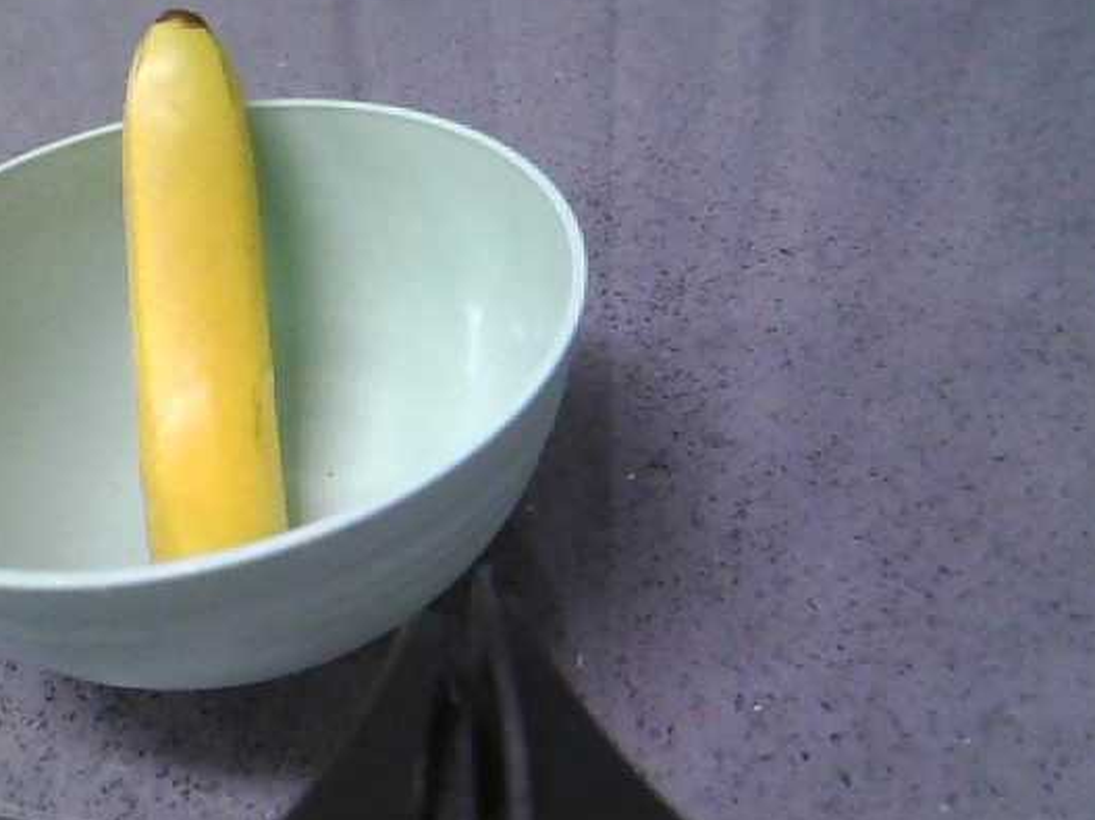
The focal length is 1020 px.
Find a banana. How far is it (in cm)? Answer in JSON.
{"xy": [212, 478], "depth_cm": 27.7}
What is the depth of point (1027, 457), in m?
0.321
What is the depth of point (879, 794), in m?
0.245
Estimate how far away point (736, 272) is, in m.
0.406
